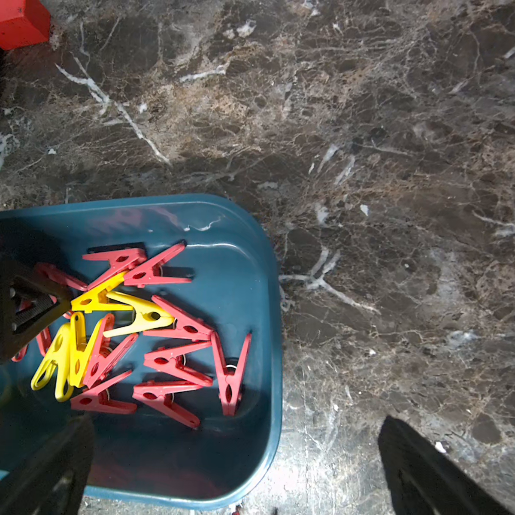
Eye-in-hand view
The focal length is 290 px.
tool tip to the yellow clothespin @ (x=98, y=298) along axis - 13.8 cm
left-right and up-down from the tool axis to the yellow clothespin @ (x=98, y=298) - 11.3 cm left and 4.1 cm down
